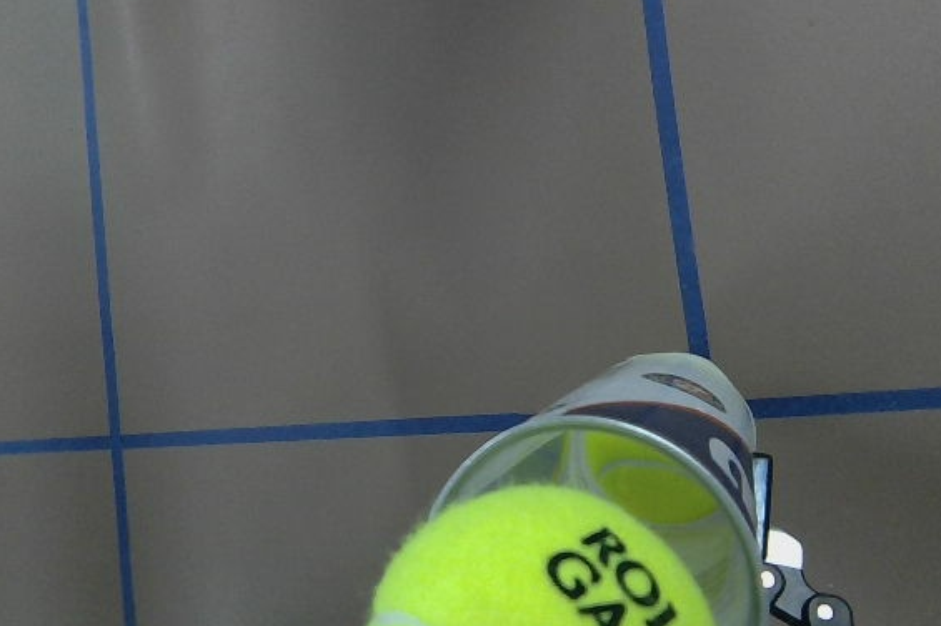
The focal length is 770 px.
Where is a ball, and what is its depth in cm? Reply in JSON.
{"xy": [533, 588], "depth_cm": 9.7}
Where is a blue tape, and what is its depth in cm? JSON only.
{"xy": [678, 210], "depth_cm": 40.0}
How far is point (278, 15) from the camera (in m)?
0.49
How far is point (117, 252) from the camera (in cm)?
54.2
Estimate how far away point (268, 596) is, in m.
0.49
